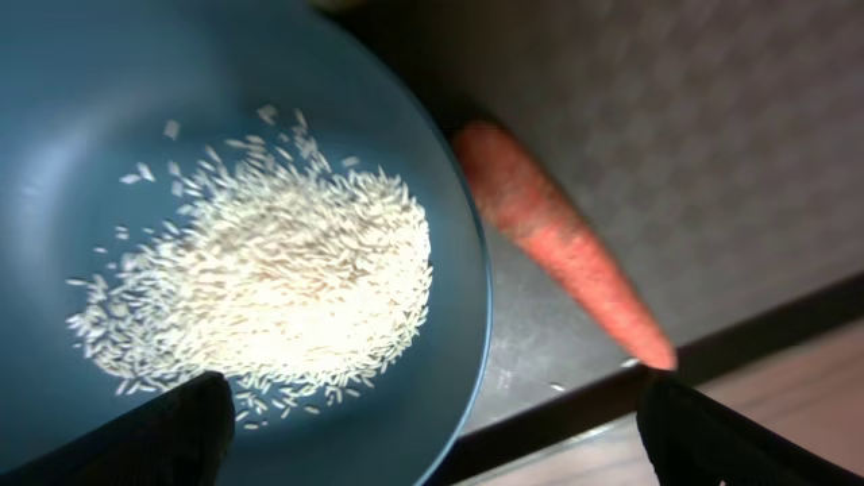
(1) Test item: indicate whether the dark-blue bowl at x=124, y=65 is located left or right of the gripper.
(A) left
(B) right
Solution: (A) left
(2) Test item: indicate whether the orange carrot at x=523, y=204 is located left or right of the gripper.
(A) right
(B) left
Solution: (A) right
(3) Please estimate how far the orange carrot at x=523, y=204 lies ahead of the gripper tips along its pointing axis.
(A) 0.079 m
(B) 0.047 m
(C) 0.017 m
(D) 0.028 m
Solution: (A) 0.079 m
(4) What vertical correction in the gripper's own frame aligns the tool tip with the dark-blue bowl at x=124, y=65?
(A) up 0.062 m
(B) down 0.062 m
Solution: (A) up 0.062 m
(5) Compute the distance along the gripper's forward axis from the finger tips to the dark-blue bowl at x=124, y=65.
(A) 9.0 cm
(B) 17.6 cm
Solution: (A) 9.0 cm
